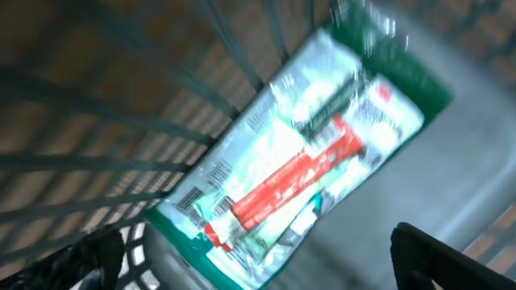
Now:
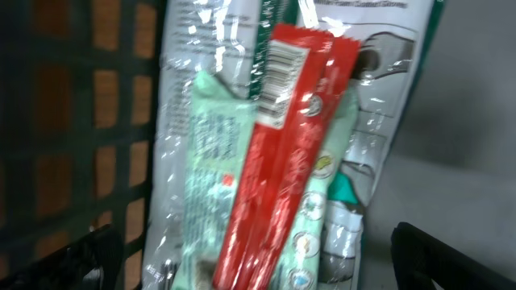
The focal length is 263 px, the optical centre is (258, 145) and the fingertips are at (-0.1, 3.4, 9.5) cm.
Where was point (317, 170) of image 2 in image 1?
[315, 184]
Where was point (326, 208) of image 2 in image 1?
[305, 205]
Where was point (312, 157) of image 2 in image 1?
[317, 177]
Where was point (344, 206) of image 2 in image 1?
[312, 209]
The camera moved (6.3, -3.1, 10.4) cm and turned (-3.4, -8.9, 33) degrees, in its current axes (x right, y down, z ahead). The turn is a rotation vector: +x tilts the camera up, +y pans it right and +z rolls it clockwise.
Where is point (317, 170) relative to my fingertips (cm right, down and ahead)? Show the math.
Match in image 1: (315, 184)
Lens distortion: small
Corrected for the turn = (315, 184) rotated by (3.4, 8.9, -33) degrees = (366, 120)
Shift in y = 120 - 170 = -50 px
Pixels from centre = 120 - 145 = -25 px
Depth = (focal length × move down - pixels from centre × move ahead) / shift = (263 × (-3.1) - (-25) × 10.4) / (-50) = (-815.3 - (-260)) / (-50) = -555.3 / (-50) = 11.1 cm
Right of the camera = (x - centre x) × depth / focal length = (317 - 258) × 11.1 / 263 = 2.5 cm
Down from the camera = (y - centre y) × depth / focal length = (170 - 145) × 11.1 / 263 = 1.1 cm
Offset = (right, down, depth) - fingertips = (2.5, 1.1, 11.1) - (-0.1, 3.4, 9.5) = (2.6, -2.3, 1.6) cm
If I closed now, would that point be between the fingertips? no
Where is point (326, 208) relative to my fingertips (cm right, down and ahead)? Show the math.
Match in image 1: (305, 205)
Lens distortion: small
Corrected for the turn = (305, 205) rotated by (3.4, 8.9, -33) degrees = (368, 144)
Shift in y = 144 - 208 = -64 px
Pixels from centre = 144 - 145 = -1 px
Depth = (focal length × move down - pixels from centre × move ahead) / shift = (263 × (-3.1) - (-1) × 10.4) / (-64) = (-815.3 - (-10.4)) / (-64) = -804.9 / (-64) = 12.6 cm
Right of the camera = (x - centre x) × depth / focal length = (326 - 258) × 12.6 / 263 = 3.3 cm
Down from the camera = (y - centre y) × depth / focal length = (208 - 145) × 12.6 / 263 = 3.0 cm
Offset = (right, down, depth) - fingertips = (3.3, 3.0, 12.6) - (-0.1, 3.4, 9.5) = (3.4, -0.4, 3.1) cm
If I closed now, would that point be between the fingertips? no
